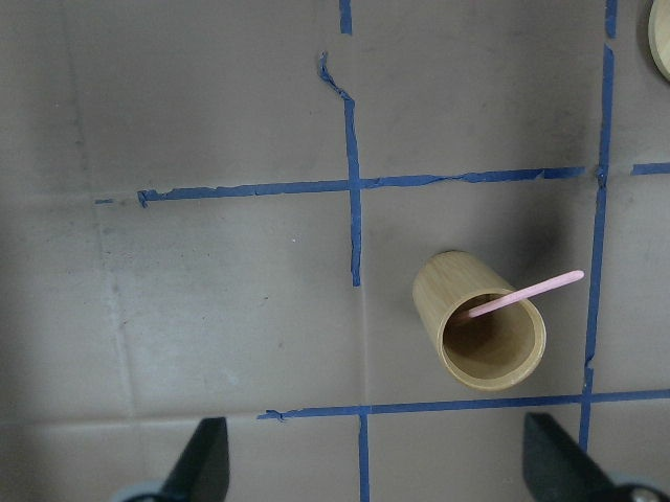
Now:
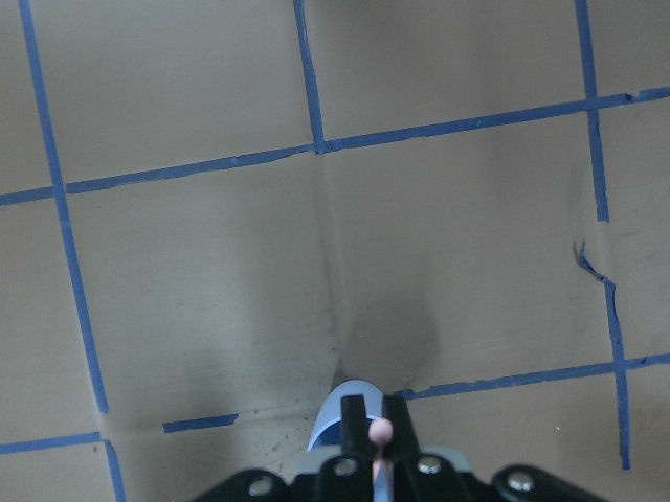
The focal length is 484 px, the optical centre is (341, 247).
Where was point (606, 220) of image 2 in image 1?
[349, 32]
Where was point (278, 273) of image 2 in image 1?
[20, 58]
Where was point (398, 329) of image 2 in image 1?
[141, 128]
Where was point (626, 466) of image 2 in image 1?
[356, 283]
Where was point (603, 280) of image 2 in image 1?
[343, 95]
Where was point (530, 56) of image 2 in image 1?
out of view
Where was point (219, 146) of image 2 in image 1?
out of view
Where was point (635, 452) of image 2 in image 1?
[366, 269]
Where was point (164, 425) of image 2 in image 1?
out of view
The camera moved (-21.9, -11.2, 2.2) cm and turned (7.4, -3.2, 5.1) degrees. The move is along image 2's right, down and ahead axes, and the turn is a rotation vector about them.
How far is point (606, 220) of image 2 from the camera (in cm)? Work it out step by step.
Same point in image 1: (349, 32)
Lens distortion: small
With the camera's turn undone = (349, 32) rotated by (-7.4, 3.2, -5.1) degrees = (359, 102)
Shift in x = 359 - 606 = -247 px
Pixels from centre = 359 - 341 = 18 px
Depth = (focal length · move right - pixels from centre · move ahead) / shift = (484 · (-21.9) - 18 · 2.2) / (-247) = (-10599.6 - 39.6) / (-247) = -10639.2 / (-247) = 43.1 cm
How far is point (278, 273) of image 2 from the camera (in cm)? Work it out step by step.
Same point in image 1: (20, 58)
Lens distortion: small
With the camera's turn undone = (20, 58) rotated by (-7.4, 3.2, -5.1) degrees = (57, 158)
Shift in x = 57 - 278 = -221 px
Pixels from centre = 57 - 341 = -284 px
Depth = (focal length · move right - pixels from centre · move ahead) / shift = (484 · (-21.9) - (-284) · 2.2) / (-221) = (-10599.6 - (-624.8)) / (-221) = -9974.8 / (-221) = 45.1 cm
